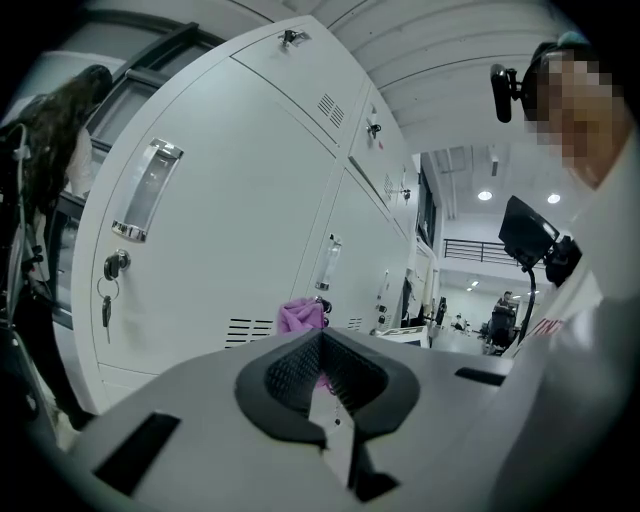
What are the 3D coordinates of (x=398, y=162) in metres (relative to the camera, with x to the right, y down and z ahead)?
(0.308, -0.370, 0.506)

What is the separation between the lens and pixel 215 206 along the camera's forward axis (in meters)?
0.15

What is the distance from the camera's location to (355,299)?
1.246ft

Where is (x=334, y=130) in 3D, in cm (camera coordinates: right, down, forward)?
(2.8, -26.0, 26.1)

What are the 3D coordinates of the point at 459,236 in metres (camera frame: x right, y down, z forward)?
(5.528, -0.755, 4.758)

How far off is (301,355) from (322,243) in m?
0.21

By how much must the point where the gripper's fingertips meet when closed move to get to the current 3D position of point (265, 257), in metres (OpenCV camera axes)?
(-0.084, -0.050, 0.091)

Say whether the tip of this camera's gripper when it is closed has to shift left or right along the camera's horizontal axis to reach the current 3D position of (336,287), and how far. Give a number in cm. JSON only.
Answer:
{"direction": "right", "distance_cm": 2.5}

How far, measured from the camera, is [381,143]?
396 mm

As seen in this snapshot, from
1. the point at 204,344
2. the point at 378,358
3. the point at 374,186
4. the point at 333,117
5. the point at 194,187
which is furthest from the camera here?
the point at 374,186

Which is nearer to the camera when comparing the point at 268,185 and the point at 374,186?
the point at 268,185

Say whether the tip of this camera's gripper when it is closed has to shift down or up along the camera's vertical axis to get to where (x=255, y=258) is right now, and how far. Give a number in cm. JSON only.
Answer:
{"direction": "up", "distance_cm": 4.9}

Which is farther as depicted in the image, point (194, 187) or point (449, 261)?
point (449, 261)

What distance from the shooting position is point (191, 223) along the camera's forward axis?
5.24 inches

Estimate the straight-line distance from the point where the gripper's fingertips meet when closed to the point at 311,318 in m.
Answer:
0.12

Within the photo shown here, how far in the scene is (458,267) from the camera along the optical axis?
465.8 cm

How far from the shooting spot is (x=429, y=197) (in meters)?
4.44

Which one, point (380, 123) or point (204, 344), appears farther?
point (380, 123)

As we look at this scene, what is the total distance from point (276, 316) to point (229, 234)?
0.14m

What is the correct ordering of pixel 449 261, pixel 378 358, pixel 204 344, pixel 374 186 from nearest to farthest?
pixel 378 358 → pixel 204 344 → pixel 374 186 → pixel 449 261

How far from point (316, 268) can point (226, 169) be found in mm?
205

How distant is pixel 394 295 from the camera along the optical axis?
61.4cm

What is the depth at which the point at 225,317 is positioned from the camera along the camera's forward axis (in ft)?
0.55

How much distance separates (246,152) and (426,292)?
1.67 metres

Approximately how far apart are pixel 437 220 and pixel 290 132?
6604 millimetres

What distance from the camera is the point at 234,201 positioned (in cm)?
16.3

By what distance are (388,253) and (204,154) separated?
0.53m
